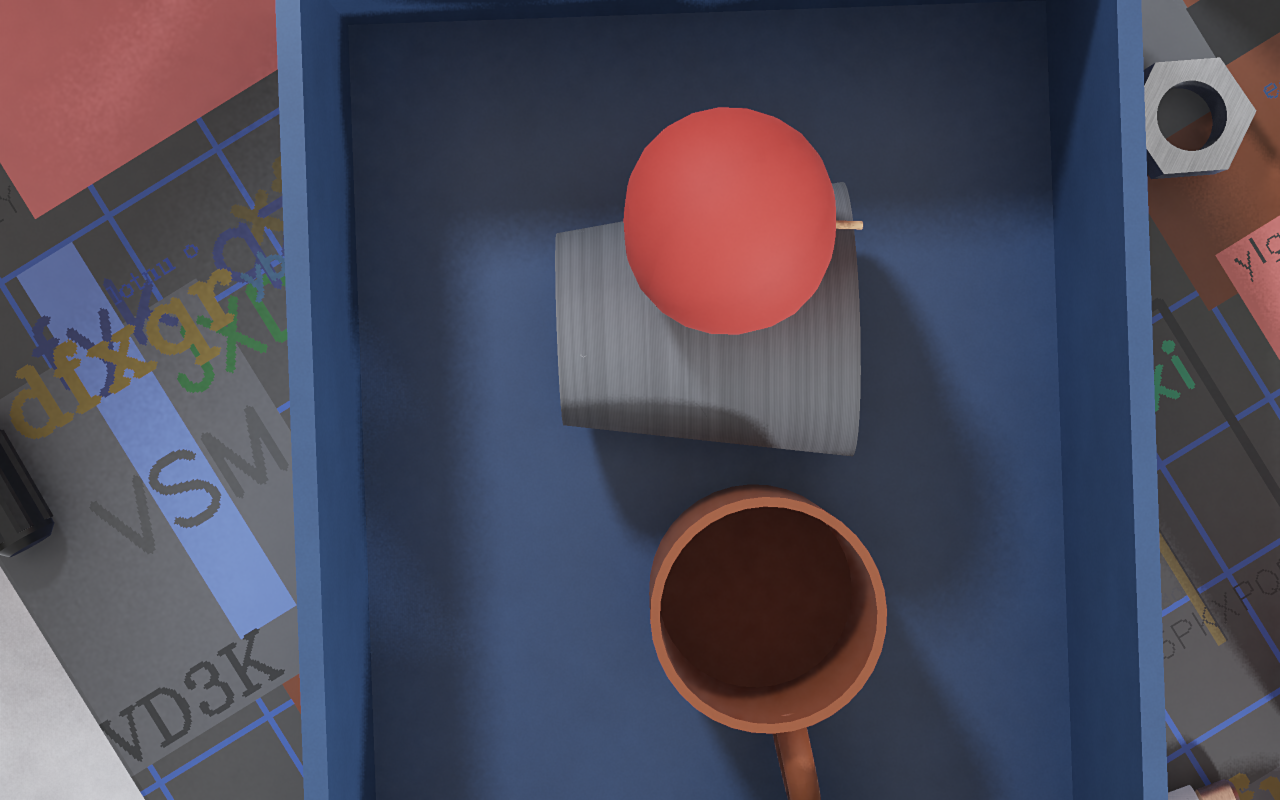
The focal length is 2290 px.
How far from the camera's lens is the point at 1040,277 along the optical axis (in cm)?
80.7

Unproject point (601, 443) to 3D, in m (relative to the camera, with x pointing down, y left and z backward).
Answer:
(0.015, 0.014, -0.807)

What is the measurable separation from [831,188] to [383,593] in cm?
23.3

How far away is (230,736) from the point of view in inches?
31.92

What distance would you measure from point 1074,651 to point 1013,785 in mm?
54

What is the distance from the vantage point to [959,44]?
2.644ft

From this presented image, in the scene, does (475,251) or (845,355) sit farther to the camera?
(475,251)

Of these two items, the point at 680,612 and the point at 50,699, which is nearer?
the point at 680,612

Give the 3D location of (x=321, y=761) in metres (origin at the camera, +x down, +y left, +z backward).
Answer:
(0.109, 0.096, -0.691)

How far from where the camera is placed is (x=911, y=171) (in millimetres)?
806

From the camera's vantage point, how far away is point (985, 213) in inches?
31.75

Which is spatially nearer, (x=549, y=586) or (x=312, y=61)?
(x=312, y=61)

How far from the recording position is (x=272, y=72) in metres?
0.809

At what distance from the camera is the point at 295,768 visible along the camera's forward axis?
2.660ft

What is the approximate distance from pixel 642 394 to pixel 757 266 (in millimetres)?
86

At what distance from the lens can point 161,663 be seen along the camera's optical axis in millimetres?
811

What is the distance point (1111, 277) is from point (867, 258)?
11.7 cm
